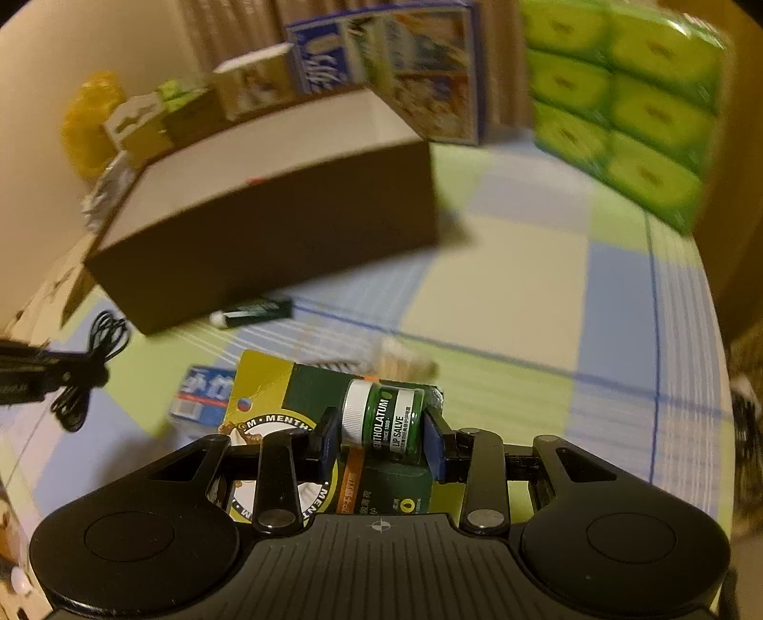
Q1. The small jar located at (x=380, y=416) less wide than 13mm? Answer yes or no.
A1. no

Q2. Measure how far the small jar located at (x=380, y=416) and the brown box located at (x=316, y=186) are from each other.
A2. roughly 206mm

Q3. Distance of the small jar located at (x=380, y=416) from the lens?
A3. That's 132mm.

